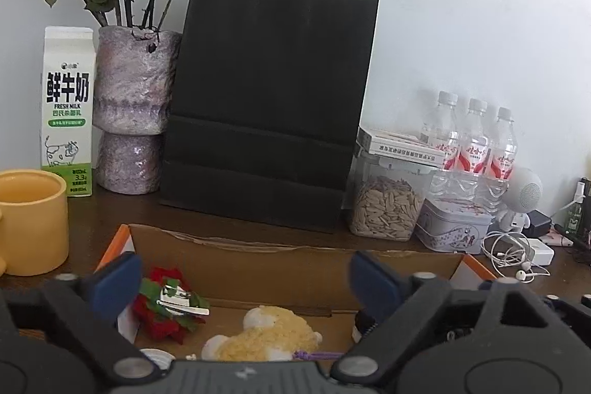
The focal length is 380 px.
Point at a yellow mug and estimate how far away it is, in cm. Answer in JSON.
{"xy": [19, 232], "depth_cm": 29.3}
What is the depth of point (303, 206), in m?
0.521
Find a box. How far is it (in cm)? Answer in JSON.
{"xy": [236, 276], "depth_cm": 31.9}
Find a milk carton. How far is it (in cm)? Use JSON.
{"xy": [68, 77], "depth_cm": 45.3}
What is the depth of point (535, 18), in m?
0.525
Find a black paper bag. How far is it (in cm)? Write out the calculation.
Location: (273, 61)
Edge pixels: (178, 57), (364, 88)
Size in pixels = √((364 - 178)² + (88 - 57)²) = 189 px
True size ≈ 24.9 cm
Distance from the camera = focal length × true size / size in pixels = 380 × 24.9 / 189 = 50.1 cm
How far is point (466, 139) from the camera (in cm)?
55.5
